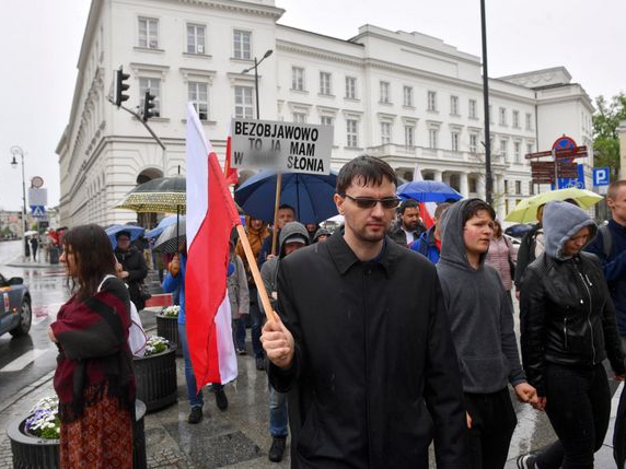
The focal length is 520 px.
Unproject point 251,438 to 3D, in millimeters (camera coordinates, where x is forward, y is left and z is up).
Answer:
(4510, 540, -1784)

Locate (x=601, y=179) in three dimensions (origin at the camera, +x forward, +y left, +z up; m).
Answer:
(18.40, -10.12, 1.92)

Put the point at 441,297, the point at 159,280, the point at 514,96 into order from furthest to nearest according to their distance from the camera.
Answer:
the point at 514,96 → the point at 159,280 → the point at 441,297

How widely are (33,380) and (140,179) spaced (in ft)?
92.5

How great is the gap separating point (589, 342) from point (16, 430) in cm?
358

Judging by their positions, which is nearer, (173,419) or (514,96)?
(173,419)

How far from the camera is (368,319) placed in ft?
6.62

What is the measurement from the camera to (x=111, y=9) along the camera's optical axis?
29.6 metres

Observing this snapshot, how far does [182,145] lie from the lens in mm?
31571

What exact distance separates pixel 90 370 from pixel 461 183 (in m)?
49.5

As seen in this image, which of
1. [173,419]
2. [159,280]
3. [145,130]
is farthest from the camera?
[145,130]

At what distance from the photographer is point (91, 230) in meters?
3.11

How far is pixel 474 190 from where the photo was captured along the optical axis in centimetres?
5417

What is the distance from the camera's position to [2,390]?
21.5 feet

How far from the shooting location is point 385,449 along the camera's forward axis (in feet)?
6.46

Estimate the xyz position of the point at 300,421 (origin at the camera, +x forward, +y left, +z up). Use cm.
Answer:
(205, 5, -74)

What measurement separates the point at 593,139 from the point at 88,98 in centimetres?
6086

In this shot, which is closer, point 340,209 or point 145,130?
point 340,209

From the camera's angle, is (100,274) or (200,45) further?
(200,45)

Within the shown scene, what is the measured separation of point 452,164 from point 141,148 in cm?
2904

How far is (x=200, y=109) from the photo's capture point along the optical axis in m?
32.0

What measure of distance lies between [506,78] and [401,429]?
266 ft

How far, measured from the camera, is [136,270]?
309 inches
